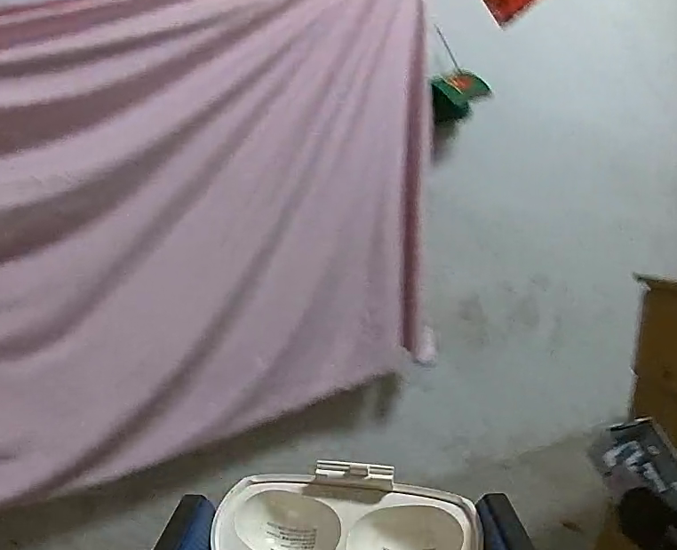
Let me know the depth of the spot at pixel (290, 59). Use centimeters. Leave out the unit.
112.3
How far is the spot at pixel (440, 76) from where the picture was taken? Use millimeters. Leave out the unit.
1312
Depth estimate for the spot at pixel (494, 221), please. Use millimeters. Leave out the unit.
1515
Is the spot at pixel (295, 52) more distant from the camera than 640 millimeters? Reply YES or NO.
YES
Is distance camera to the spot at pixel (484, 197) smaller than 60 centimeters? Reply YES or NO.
NO
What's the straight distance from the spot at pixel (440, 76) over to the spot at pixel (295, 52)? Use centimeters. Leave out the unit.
39.3
